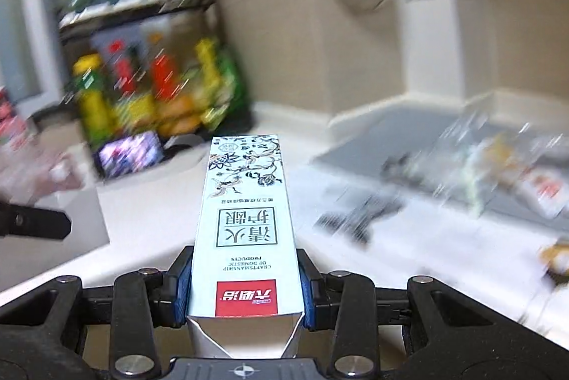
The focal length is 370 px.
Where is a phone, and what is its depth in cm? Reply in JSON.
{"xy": [126, 156], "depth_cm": 80.9}
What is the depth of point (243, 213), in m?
0.146
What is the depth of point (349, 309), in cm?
7.7
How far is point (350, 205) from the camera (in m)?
0.450
